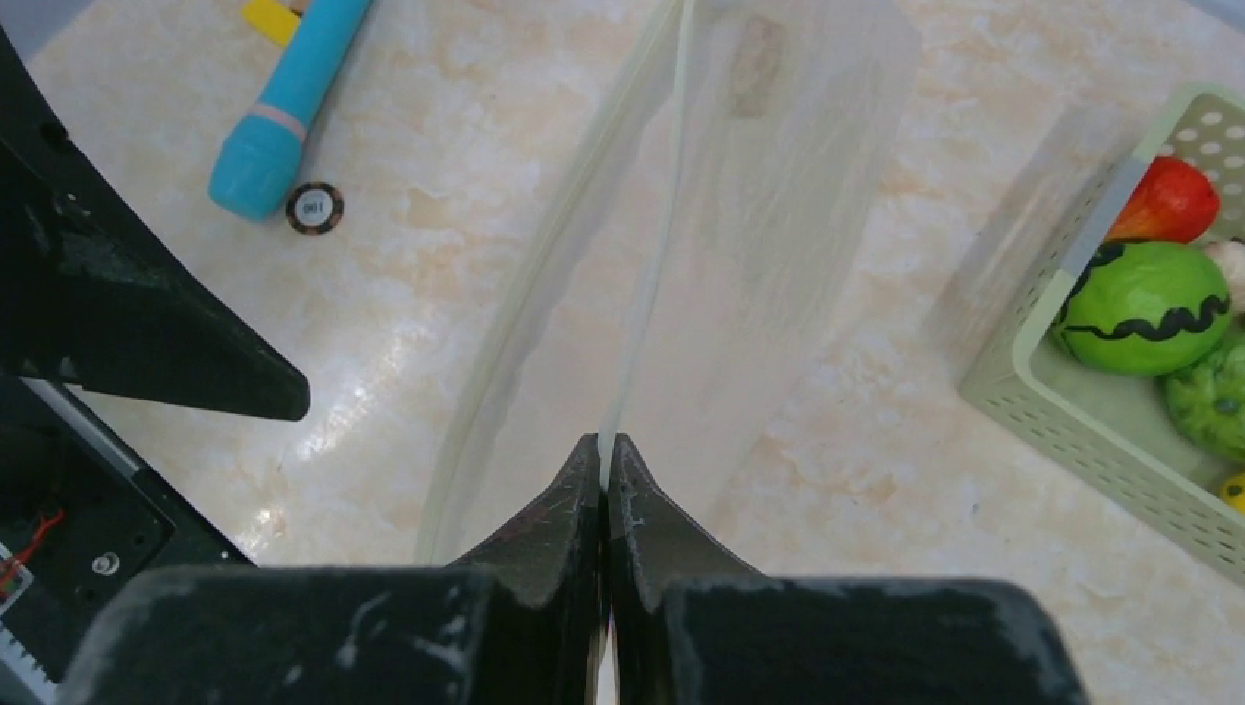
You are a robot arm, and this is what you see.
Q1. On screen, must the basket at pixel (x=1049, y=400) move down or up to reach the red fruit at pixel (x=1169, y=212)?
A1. Up.

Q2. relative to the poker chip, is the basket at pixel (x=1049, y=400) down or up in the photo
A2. Down.

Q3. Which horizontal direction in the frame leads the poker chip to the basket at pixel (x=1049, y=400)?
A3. Right.

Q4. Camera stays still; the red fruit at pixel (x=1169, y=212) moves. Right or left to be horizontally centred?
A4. Left.

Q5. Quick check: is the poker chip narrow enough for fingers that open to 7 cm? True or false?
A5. True.

